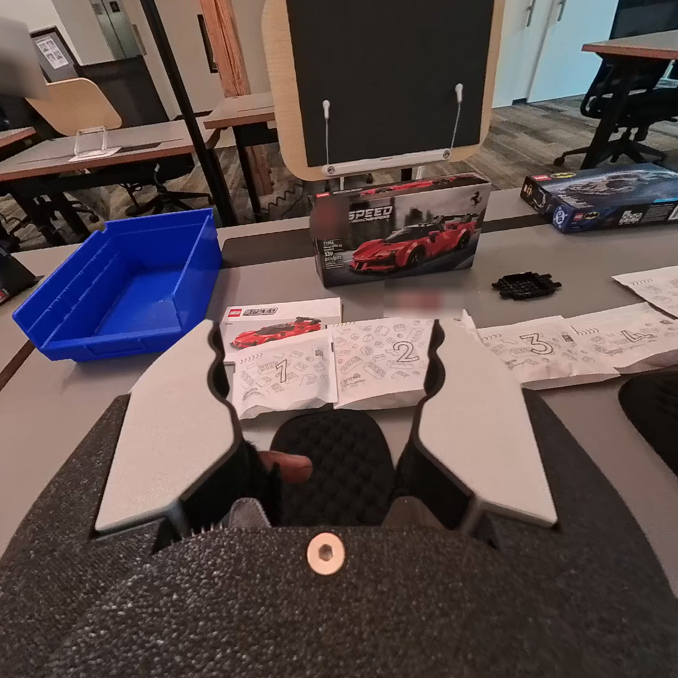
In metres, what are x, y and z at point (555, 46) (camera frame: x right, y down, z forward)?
(2.605, -3.542, 3.854)

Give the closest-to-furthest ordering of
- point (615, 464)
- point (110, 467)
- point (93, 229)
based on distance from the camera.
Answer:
1. point (110, 467)
2. point (615, 464)
3. point (93, 229)

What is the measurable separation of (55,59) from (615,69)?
143.70 inches

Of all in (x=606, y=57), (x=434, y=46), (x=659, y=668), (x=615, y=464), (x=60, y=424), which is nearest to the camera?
(x=659, y=668)

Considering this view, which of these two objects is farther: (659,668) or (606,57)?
(606,57)

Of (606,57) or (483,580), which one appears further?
(606,57)

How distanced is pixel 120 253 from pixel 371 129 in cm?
52.5

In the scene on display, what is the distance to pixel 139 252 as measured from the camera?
61.9 centimetres

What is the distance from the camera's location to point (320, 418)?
1.143 ft

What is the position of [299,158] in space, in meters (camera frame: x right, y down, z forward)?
(-0.066, -0.294, 0.505)

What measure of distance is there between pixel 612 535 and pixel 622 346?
1.512 ft

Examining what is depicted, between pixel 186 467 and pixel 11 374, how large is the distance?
609 mm

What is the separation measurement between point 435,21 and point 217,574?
63.8cm

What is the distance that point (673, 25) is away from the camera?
2.116 m

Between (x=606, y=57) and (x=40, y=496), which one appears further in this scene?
(x=606, y=57)

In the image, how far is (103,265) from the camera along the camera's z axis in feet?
1.821

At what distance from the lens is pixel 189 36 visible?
4.024m

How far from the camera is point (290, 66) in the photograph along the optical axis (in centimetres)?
44.6

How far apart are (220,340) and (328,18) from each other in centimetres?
53.9

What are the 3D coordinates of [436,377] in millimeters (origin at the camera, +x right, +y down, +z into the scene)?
(31, 12, 101)

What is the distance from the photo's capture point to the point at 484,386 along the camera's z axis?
0.292 feet

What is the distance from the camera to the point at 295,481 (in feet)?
0.941

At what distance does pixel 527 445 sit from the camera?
7.3 centimetres
